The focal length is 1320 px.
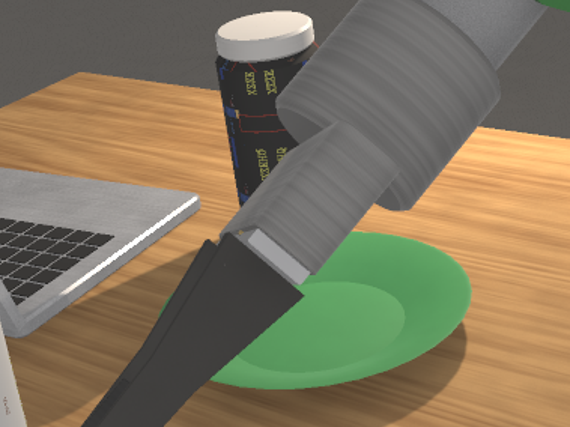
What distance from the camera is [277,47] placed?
2.770ft

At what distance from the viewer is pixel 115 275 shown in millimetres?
907

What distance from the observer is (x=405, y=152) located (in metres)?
0.48

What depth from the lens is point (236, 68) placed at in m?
0.85

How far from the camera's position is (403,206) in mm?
502

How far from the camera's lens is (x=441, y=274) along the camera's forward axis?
0.81m

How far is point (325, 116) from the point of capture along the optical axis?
480 mm

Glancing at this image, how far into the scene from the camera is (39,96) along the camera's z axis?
1.29 m
